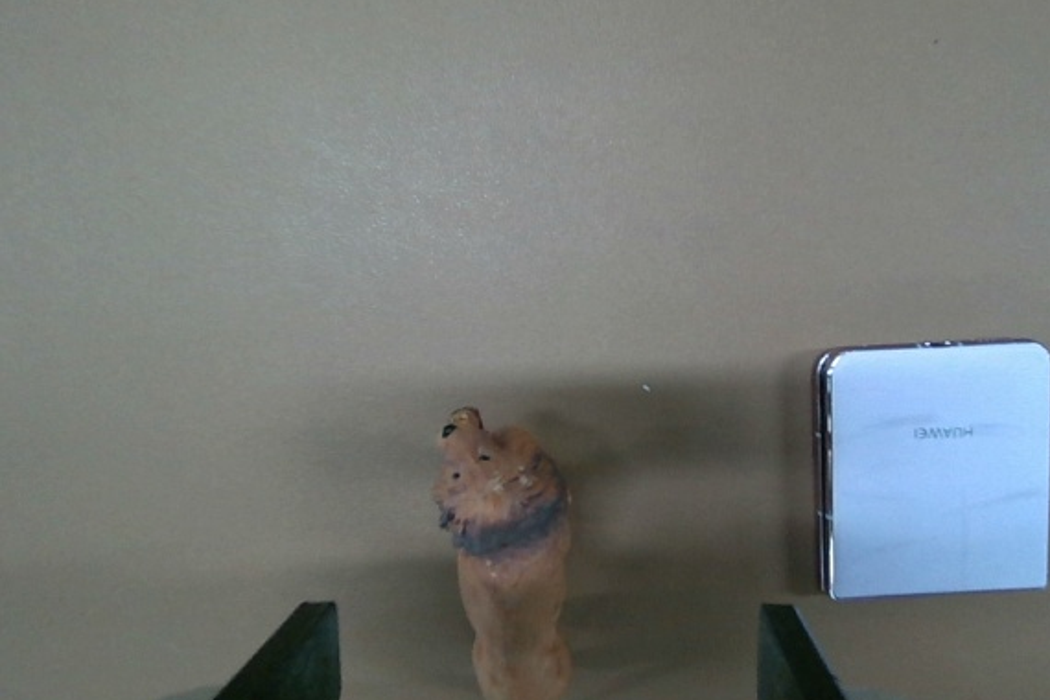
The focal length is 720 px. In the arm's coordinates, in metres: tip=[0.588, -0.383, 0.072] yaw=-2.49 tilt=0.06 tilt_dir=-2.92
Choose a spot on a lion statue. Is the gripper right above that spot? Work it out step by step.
Lion statue: pixel (503, 586)
Spot straight below the gripper: (551, 569)
Offset right in the image ≈ -0.013 m
Offset up in the image ≈ -0.004 m
Image right, in the arm's axes = (cos(yaw), sin(yaw)) = (cos(-2.49), sin(-2.49)) = (-0.795, -0.606)
Image up, in the arm's axes = (-sin(yaw), cos(yaw)) = (0.606, -0.795)
Move = offset right × image right + offset up × image up = -0.013 × (-0.795, -0.606) + (-0.004) × (0.606, -0.795) = (0.008, 0.011) m
Target = tip + move = (0.588, -0.383) + (0.008, 0.011) = (0.596, -0.372) m
Distance to move = √(0.008² + 0.011²) = 0.014 m
Lined up (within 0.02 m)? 0.014 < 0.02, so yes
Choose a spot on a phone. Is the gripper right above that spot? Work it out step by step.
Phone: pixel (936, 468)
Spot straight below the gripper: (551, 569)
Offset right in the image ≈ 0.129 m
Offset up in the image ≈ 0.012 m
Image right, in the arm's axes = (cos(yaw), sin(yaw)) = (cos(-2.49), sin(-2.49)) = (-0.795, -0.606)
Image up, in the arm's axes = (-sin(yaw), cos(yaw)) = (0.606, -0.795)
Move = offset right × image right + offset up × image up = 0.129 × (-0.795, -0.606) + 0.012 × (0.606, -0.795) = (-0.095, -0.088) m
Target = tip + move = (0.588, -0.383) + (-0.095, -0.088) = (0.493, -0.471) m
Distance to move = √((-0.095)² + (-0.088)²) = 0.129 m
Lined up (within 0.02 m)? 0.129 ≥ 0.02, so no
